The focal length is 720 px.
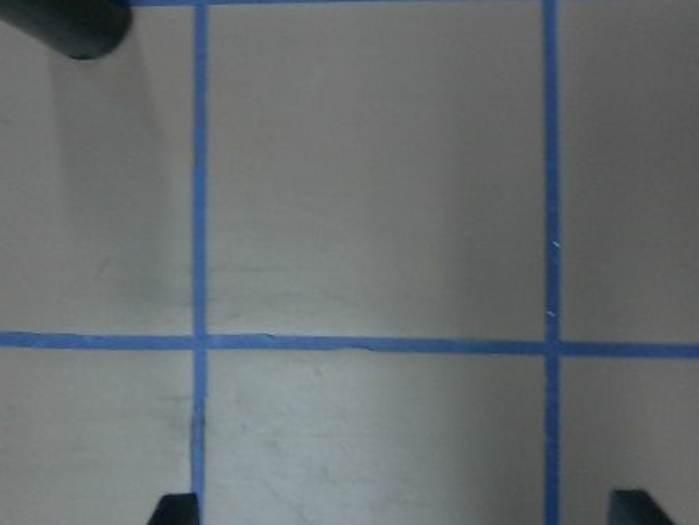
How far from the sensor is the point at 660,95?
48.2 centimetres

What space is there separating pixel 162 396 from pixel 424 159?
0.245 m

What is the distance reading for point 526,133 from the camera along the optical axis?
0.488 meters

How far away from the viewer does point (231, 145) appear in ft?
1.650

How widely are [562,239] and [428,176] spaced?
0.099m

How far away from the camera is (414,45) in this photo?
0.494 metres

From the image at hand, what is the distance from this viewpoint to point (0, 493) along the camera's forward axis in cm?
51.3

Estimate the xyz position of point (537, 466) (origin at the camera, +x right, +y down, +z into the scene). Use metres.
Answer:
(0.127, 0.137, 0.487)

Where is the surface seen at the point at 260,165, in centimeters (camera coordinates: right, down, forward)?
(-6.2, -6.7, 50.1)

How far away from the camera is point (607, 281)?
48.4cm

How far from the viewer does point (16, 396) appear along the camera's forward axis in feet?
1.681

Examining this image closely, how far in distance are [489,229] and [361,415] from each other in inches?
6.05

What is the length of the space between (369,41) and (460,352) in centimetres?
22.3

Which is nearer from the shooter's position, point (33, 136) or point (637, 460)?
point (637, 460)

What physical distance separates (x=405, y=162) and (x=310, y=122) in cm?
7.2

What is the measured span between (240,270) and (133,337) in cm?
9.0

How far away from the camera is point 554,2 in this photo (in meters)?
0.487

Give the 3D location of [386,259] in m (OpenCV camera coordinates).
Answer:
(0.026, -0.002, 0.495)

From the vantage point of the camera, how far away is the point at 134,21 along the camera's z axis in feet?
1.671
